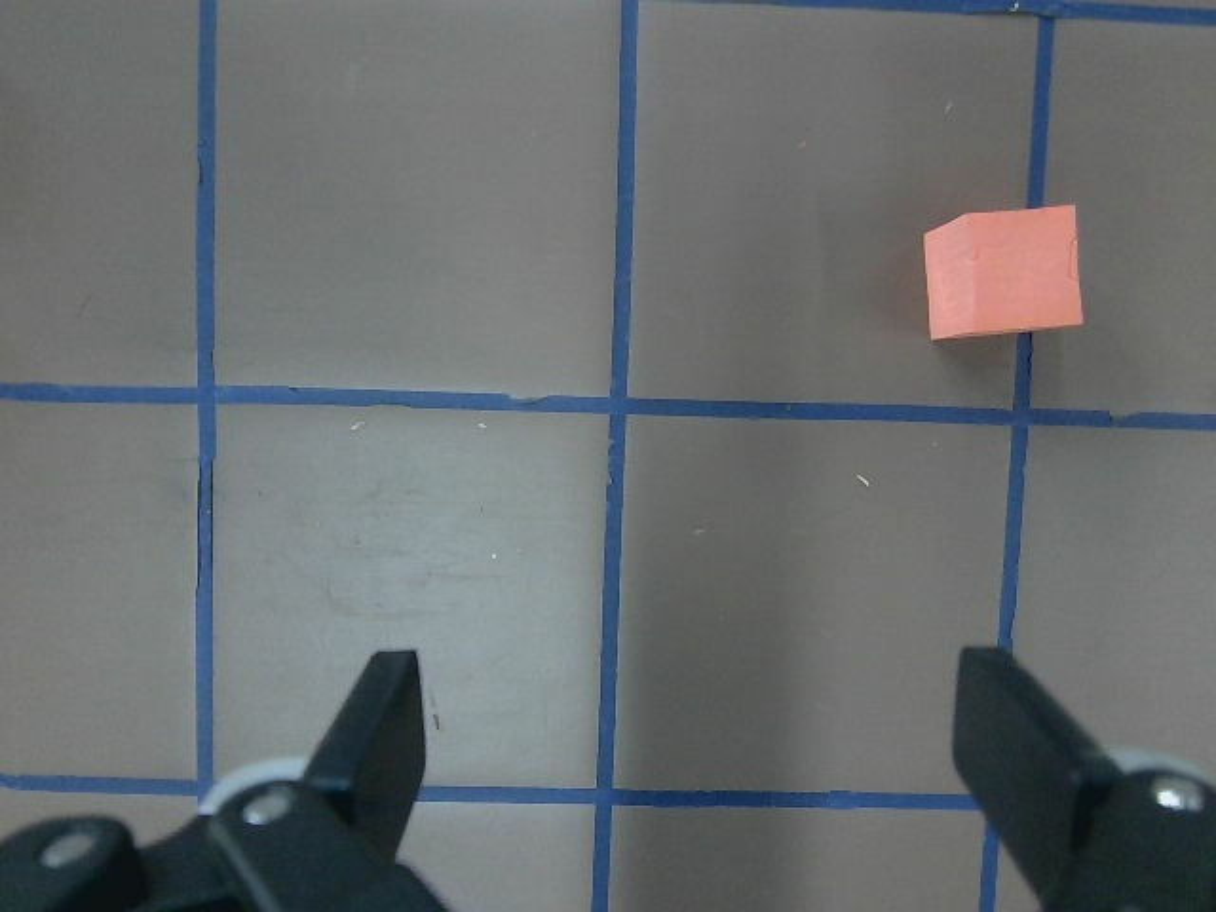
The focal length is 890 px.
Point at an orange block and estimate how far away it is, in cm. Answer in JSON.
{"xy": [998, 266], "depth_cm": 46.0}
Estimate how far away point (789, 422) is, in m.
0.522
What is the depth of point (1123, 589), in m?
0.535
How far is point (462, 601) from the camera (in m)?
0.523
